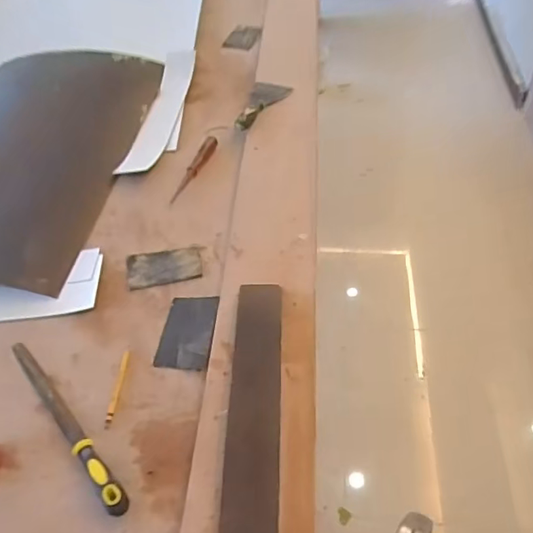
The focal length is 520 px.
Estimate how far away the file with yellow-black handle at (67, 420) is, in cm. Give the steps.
Edge pixels: (20, 342), (124, 513)
Physical span ≈ 25.3 cm
Span in the image = sqrt((124 - 20)^2 + (513 - 342)^2) = 200 px
Distance = focal length * physical span / span in the image = 520 * 25.3 / 200 = 65.8 cm
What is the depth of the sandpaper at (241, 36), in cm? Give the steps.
Edge pixels: (221, 46), (261, 27)
Physical span ≈ 12.0 cm
Span in the image = sqrt((261 - 221)^2 + (46 - 27)^2) = 44 px
Distance = focal length * physical span / span in the image = 520 * 12.0 / 44 = 141.8 cm
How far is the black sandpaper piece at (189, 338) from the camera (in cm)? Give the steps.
Edge pixels: (192, 297), (179, 369)
Physical span ≈ 10.5 cm
Span in the image = sqrt((192 - 179)^2 + (369 - 297)^2) = 73 px
Distance = focal length * physical span / span in the image = 520 * 10.5 / 73 = 74.8 cm
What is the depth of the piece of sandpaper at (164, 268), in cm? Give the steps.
Edge pixels: (126, 273), (202, 263)
Physical span ≈ 12.3 cm
Span in the image = sqrt((202 - 126)^2 + (273 - 263)^2) = 77 px
Distance = focal length * physical span / span in the image = 520 * 12.3 / 77 = 83.1 cm
